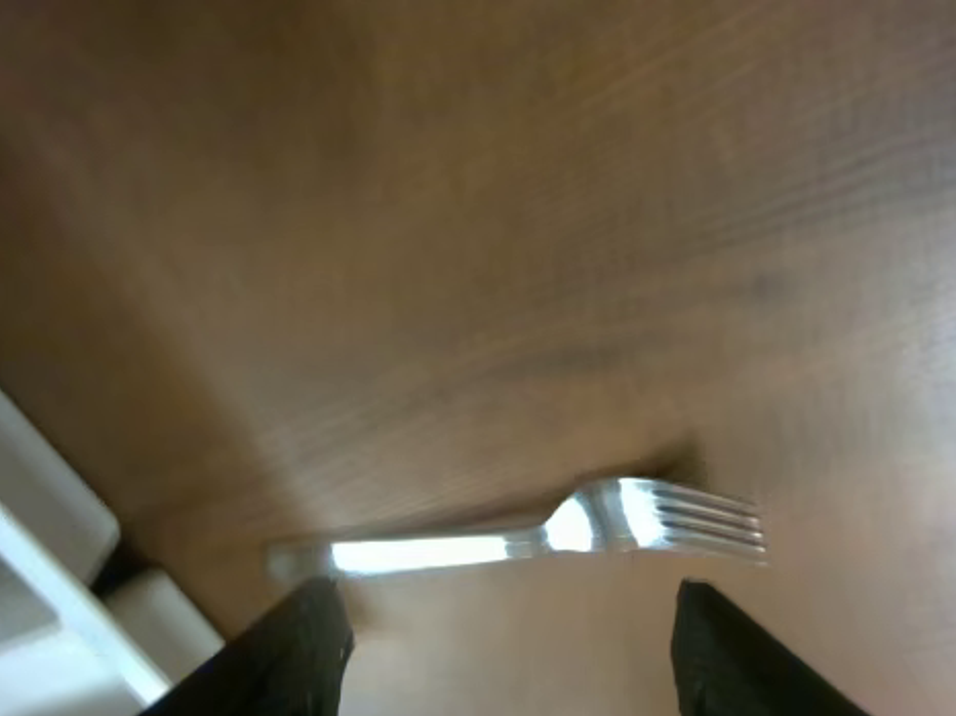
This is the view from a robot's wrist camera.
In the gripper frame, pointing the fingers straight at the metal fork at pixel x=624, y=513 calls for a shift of 1.6 inches to the right and 2.6 inches down.
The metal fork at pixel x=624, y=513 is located 5.3 inches from the end effector's fingertips.
